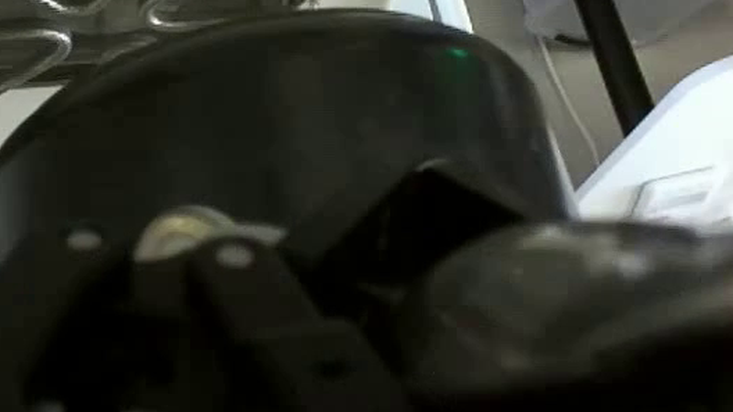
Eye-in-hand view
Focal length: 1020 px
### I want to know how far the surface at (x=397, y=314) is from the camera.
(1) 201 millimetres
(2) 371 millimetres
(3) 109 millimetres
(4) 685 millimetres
(3)

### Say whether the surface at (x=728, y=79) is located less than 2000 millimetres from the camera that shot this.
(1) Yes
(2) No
(1)

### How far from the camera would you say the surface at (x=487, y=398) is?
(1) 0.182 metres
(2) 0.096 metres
(2)

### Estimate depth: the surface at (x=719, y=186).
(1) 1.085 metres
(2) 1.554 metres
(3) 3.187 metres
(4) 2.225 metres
(2)

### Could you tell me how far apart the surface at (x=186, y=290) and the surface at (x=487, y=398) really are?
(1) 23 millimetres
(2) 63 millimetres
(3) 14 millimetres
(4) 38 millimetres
(4)

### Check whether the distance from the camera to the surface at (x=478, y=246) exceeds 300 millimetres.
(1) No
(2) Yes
(1)

